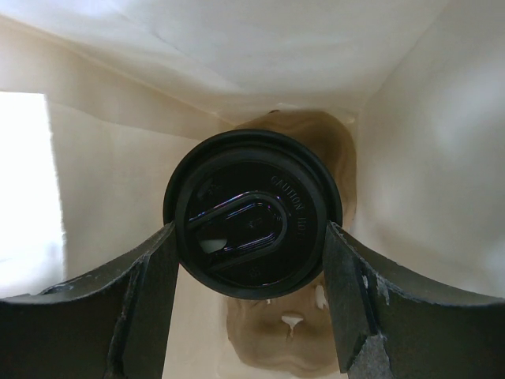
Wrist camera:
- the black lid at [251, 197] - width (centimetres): 7.6
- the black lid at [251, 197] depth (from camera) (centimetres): 14.0
